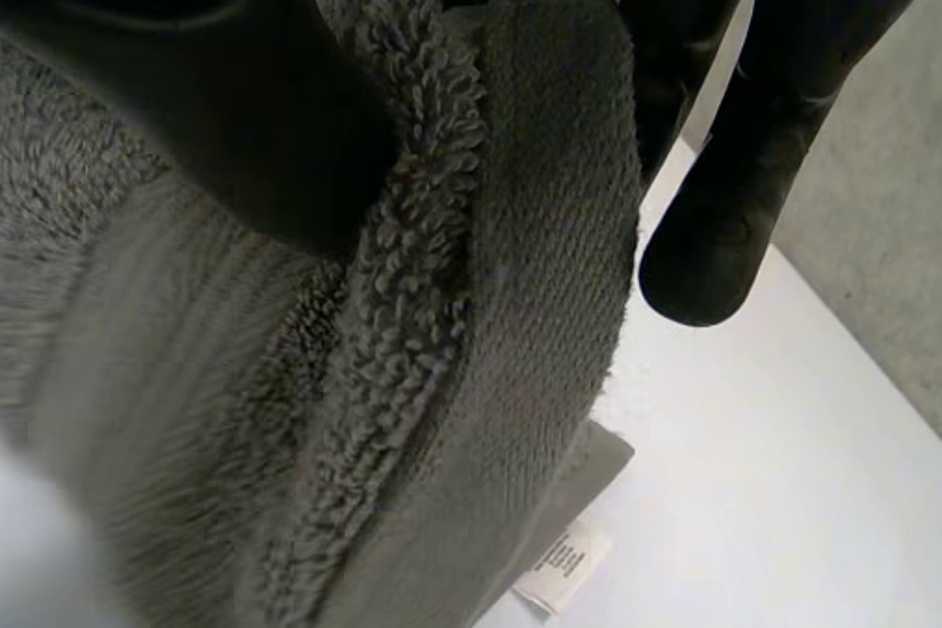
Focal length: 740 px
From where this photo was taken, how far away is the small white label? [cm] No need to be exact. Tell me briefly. 27 cm, roughly.
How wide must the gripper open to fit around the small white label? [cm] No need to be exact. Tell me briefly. 2 cm or so.
